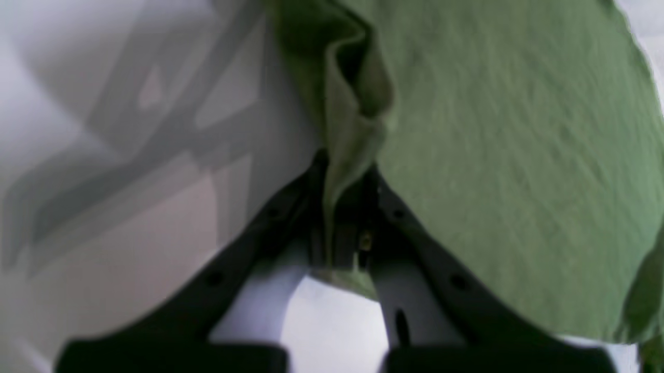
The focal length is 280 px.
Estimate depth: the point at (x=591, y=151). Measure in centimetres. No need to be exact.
27 cm
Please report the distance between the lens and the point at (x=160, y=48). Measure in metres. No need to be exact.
0.10 m
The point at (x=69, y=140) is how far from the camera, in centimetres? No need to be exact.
9 cm
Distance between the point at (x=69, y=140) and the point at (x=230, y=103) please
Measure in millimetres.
52 mm
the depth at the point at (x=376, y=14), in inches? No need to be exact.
6 in
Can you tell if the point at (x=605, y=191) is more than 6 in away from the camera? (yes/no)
Yes
